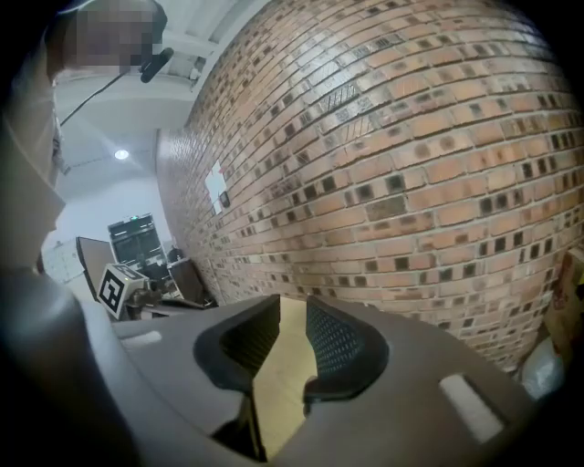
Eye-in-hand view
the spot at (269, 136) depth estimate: 50.8cm.
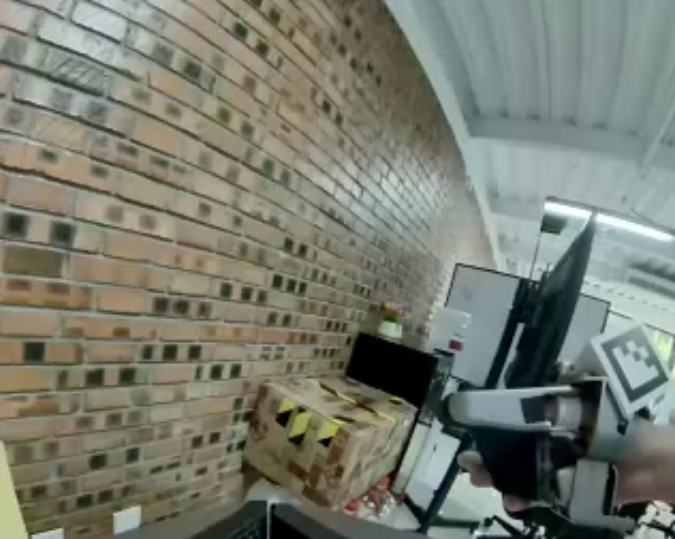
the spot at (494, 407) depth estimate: 23.4cm.
